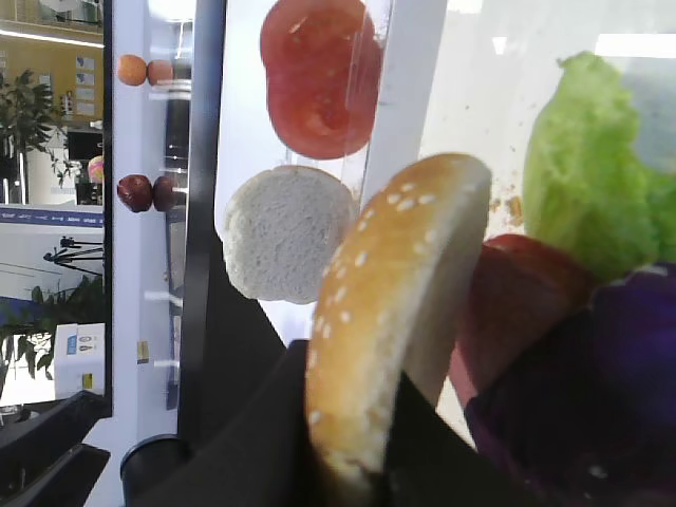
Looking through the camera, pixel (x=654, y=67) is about 152 millimeters away.
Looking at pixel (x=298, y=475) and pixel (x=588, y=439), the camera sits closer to pixel (x=298, y=475).
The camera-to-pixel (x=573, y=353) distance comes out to 122 millimeters.
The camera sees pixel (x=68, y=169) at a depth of 4523 millimeters.
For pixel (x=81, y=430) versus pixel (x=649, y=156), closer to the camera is pixel (x=649, y=156).
